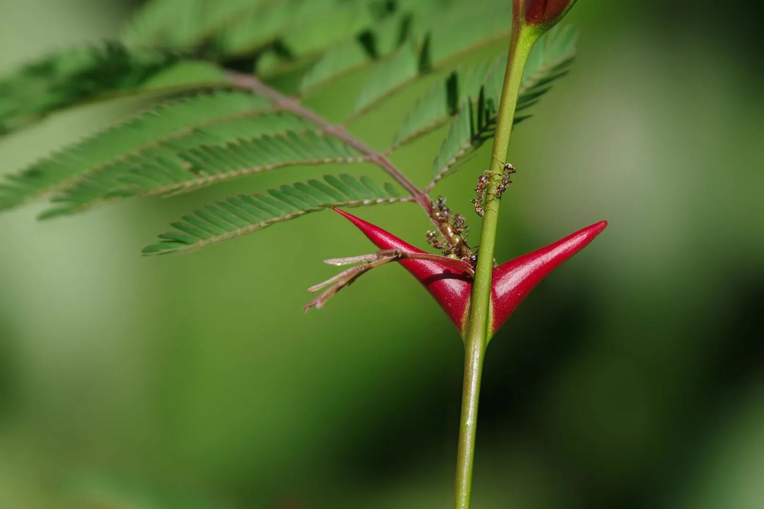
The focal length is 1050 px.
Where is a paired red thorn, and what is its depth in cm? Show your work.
Pixel: (501, 281)
Opposite edges: (336, 210), (604, 228)
Size in the image = sqrt((604 - 336)^2 + (228 - 210)^2) = 269 px
Physical size ≈ 3.3 cm
Distance from the camera = focal length * physical size / size in the image = 1050 * 3.3 / 269 = 12.9 cm
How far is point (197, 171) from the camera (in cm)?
18.3
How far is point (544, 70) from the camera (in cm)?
18.2
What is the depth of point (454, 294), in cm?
12.9
